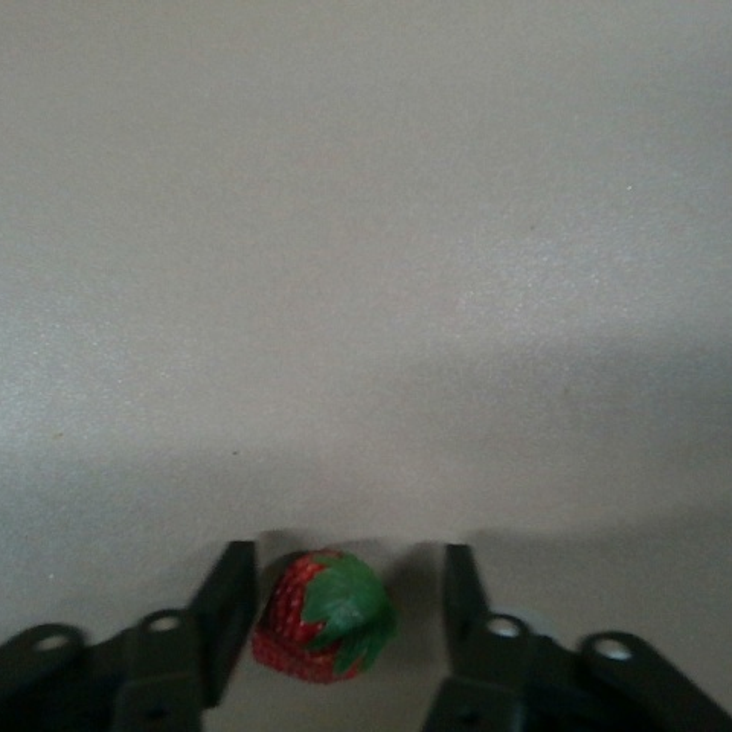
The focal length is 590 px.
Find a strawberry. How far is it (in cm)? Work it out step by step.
Location: (325, 626)
Opposite edges: (302, 679), (357, 560)
Size in pixels = √((357 − 302)² + (679 − 560)²) = 131 px
Actual size ≈ 3.1 cm
Depth = focal length × actual size ÷ size in pixels = 590 × 3.1 ÷ 131 = 14.0 cm
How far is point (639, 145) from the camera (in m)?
0.173
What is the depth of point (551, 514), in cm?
16.6
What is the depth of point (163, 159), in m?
0.164
